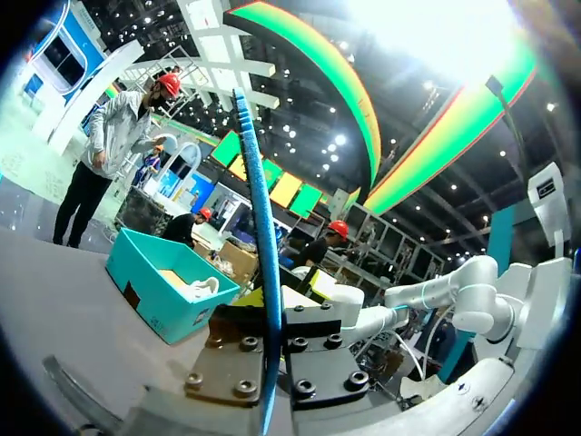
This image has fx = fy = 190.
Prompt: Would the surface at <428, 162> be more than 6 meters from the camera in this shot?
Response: No.

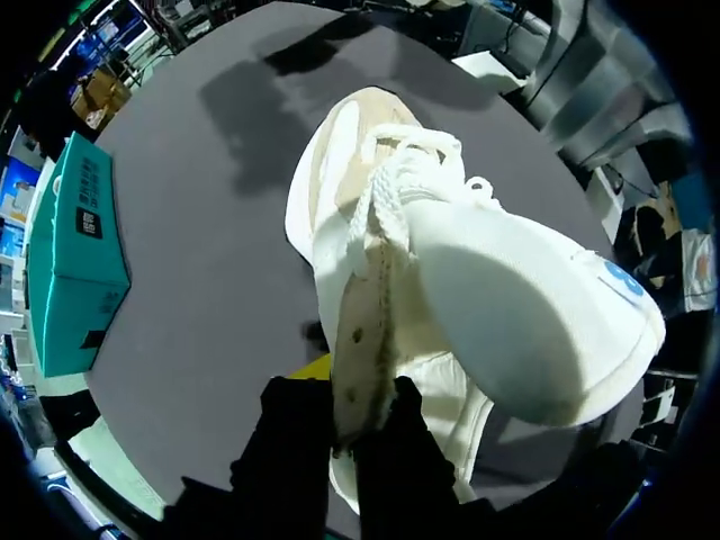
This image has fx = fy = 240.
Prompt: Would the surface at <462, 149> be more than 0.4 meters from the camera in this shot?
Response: No.

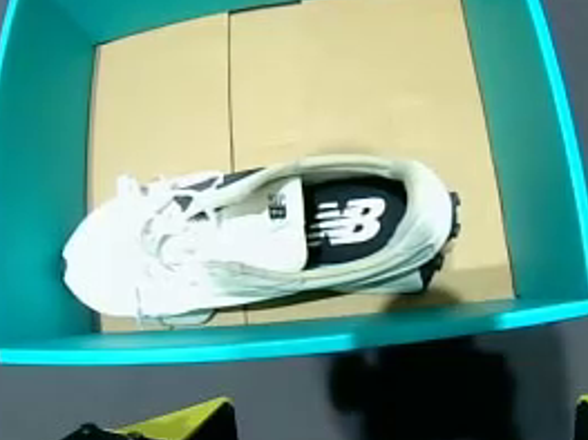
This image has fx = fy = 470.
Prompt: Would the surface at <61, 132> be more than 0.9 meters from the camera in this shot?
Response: No.

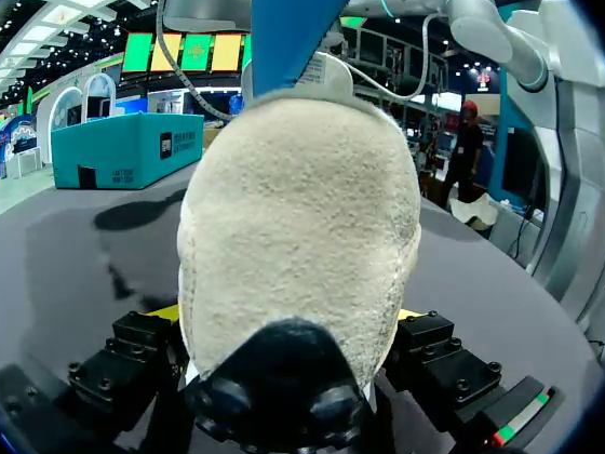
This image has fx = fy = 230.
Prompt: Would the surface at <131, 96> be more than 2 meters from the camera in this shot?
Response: Yes.

